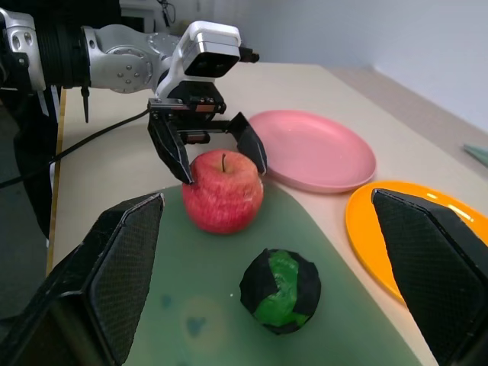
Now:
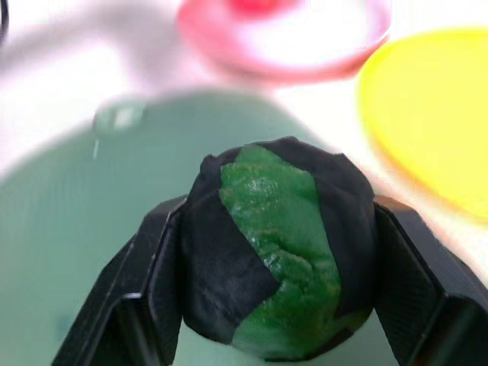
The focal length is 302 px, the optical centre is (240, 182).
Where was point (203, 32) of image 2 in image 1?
hidden
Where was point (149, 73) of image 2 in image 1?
hidden
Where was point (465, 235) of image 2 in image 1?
[388, 313]
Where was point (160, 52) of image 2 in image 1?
hidden
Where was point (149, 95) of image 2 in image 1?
hidden
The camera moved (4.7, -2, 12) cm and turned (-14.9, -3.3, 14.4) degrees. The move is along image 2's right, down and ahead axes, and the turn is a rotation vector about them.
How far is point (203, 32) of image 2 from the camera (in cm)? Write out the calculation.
Match in image 1: hidden, so can't triangulate
Depth by eye ≈ 27.5 cm
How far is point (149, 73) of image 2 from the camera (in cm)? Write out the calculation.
Match in image 1: hidden, so can't triangulate
Depth by eye ≈ 25.8 cm
